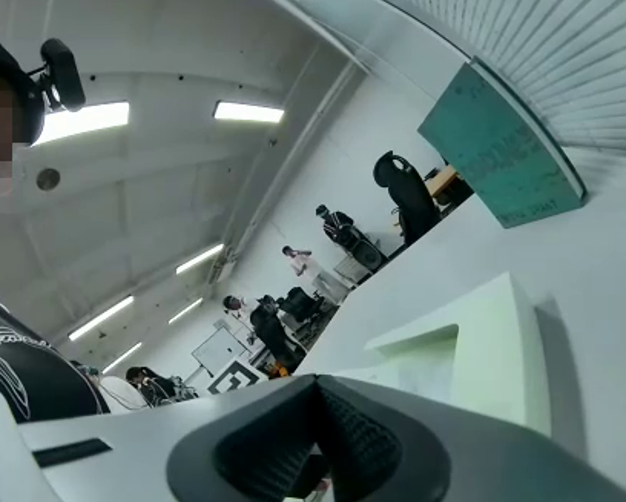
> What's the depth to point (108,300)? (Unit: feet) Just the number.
13.6
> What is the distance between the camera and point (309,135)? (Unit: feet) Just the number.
13.7
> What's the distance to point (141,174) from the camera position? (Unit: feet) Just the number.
9.9
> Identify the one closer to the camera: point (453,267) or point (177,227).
point (453,267)
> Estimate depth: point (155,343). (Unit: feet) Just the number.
18.3
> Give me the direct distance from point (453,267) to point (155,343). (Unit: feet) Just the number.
24.4
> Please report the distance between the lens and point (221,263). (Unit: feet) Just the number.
20.7
